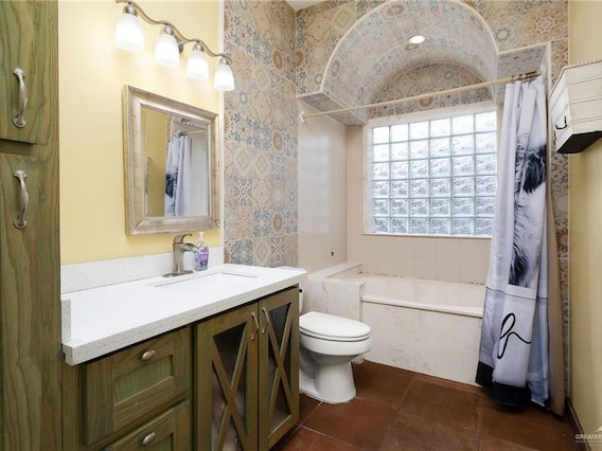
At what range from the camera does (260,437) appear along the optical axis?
1.46m

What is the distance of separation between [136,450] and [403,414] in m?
1.52

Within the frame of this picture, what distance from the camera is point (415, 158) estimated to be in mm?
3500

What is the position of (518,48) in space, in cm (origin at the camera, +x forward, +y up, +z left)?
(203, 105, -128)

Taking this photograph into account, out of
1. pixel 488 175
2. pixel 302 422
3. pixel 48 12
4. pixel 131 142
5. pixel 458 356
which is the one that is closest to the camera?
pixel 48 12

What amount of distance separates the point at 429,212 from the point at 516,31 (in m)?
1.73

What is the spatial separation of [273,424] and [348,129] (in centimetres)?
301

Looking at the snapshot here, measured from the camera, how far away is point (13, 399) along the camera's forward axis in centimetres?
70

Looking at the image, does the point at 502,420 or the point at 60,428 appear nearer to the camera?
the point at 60,428

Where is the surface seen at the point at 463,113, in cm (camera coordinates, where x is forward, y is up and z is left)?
(323, 105, -152)

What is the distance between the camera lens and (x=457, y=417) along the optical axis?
1.93 meters

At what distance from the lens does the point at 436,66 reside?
3.29 meters

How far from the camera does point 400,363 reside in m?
2.52

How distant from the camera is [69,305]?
82cm

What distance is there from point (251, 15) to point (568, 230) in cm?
240

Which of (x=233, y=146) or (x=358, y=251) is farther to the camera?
(x=358, y=251)

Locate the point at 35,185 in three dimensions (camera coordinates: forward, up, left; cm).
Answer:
(73, 9, 57)

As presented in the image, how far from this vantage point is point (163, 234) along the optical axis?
174 cm

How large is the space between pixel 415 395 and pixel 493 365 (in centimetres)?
52

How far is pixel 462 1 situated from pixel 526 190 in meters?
1.25

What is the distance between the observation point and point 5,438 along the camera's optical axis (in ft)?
2.26

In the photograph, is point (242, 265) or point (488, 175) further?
point (488, 175)

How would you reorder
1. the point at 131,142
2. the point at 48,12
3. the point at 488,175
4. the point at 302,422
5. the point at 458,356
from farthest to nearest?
the point at 488,175, the point at 458,356, the point at 302,422, the point at 131,142, the point at 48,12
